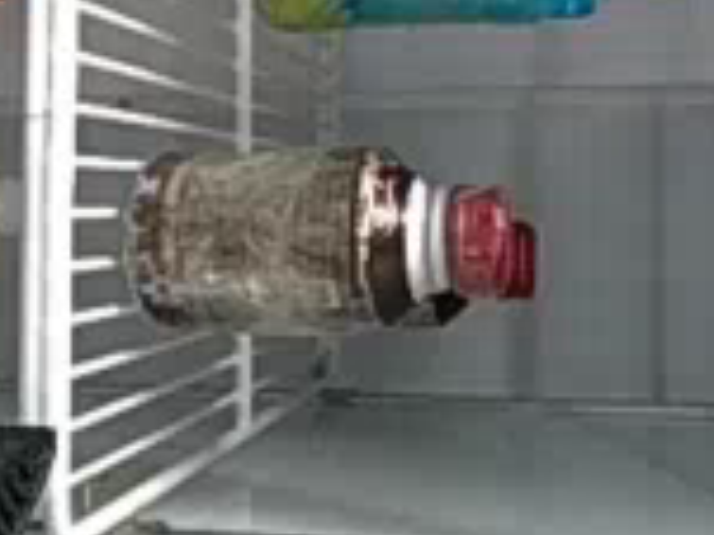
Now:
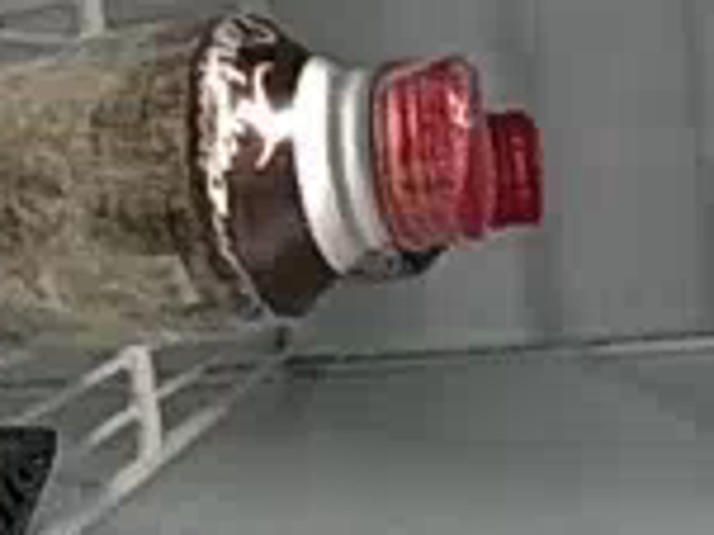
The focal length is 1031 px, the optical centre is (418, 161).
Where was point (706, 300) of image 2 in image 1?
[649, 379]
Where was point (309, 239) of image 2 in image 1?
[405, 281]
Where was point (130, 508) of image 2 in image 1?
[227, 461]
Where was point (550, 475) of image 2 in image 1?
[522, 471]
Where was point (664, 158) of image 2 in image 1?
[629, 269]
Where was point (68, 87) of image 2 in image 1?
[280, 177]
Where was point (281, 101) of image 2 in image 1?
[400, 200]
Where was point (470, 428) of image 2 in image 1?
[466, 443]
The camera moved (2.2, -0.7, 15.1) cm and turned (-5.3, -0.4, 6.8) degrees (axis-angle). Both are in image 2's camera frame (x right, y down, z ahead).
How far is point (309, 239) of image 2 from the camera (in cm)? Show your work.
In image 1: (405, 281)
Lens distortion: small
Without the rotation = (405, 281) rotated by (5.3, 0.4, -6.8) degrees = (421, 186)
Parallax in x = 421 - 309 = 112 px
Pixels from centre = 421 - 418 = 3 px
Depth = (focal length × move right - pixels from centre × move ahead) / parallax = (1031 × 2.2 - 3 × 15.1) / 112 = (2268.2 - 45.3) / 112 = 2222.9 / 112 = 19.8 cm
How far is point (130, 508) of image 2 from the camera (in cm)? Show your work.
In image 1: (227, 461)
Lens distortion: small
Without the rotation = (227, 461) rotated by (5.3, 0.4, -6.8) degrees = (269, 379)
Parallax in x = 269 - 130 = 139 px
Pixels from centre = 269 - 418 = -149 px
Depth = (focal length × move right - pixels from centre × move ahead) / parallax = (1031 × 2.2 - (-149) × 15.1) / 139 = (2268.2 - (-2249.9)) / 139 = 4518.1 / 139 = 32.5 cm
